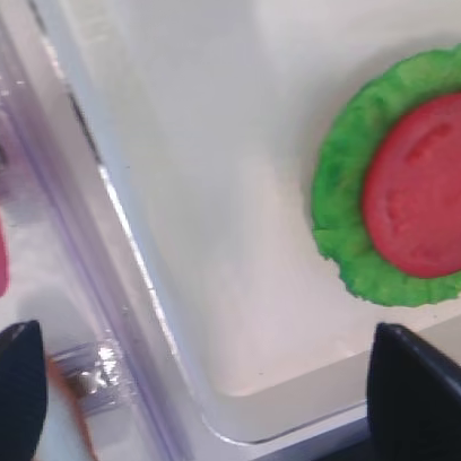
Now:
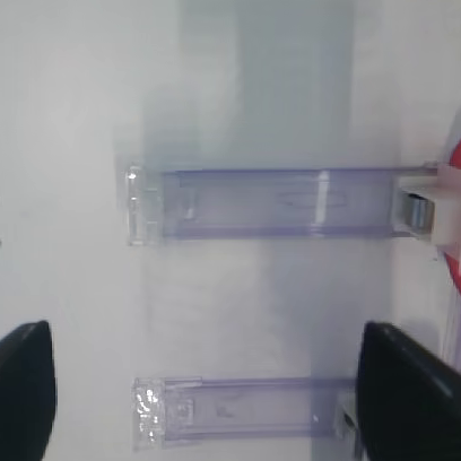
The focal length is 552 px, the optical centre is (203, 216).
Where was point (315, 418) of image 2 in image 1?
out of view
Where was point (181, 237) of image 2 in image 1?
out of view
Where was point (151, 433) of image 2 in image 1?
out of view
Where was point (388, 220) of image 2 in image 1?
out of view
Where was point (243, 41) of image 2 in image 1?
out of view
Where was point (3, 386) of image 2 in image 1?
on the gripper
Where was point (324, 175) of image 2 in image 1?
out of view
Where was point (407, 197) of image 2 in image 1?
out of view
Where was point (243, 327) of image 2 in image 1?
out of view
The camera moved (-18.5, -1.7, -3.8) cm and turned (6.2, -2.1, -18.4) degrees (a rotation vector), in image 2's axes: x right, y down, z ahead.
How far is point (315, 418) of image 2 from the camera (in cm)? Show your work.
Same point in image 1: out of view, so can't triangulate
Estimated depth ≈ 30.3 cm
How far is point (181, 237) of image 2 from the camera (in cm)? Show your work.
Same point in image 1: out of view, so can't triangulate
Estimated depth ≈ 27.2 cm
